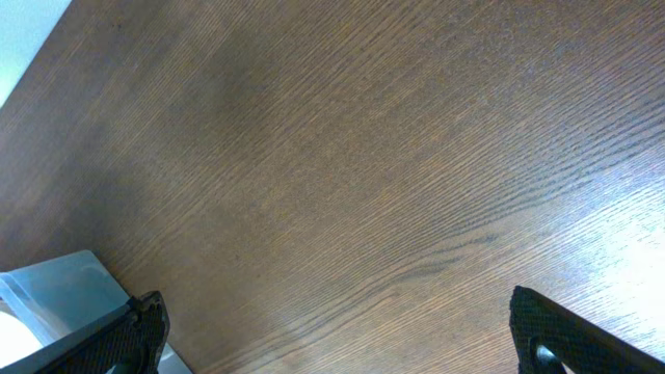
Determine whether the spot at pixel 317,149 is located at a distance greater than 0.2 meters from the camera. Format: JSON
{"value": true}
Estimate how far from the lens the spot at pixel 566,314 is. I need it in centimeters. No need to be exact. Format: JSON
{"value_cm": 7}
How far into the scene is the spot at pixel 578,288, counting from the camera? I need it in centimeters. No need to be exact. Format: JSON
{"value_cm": 26}
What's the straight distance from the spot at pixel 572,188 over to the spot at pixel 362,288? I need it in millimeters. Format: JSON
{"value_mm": 187}
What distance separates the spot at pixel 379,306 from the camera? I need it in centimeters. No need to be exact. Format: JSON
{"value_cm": 31}
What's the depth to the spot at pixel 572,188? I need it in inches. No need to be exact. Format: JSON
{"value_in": 10}
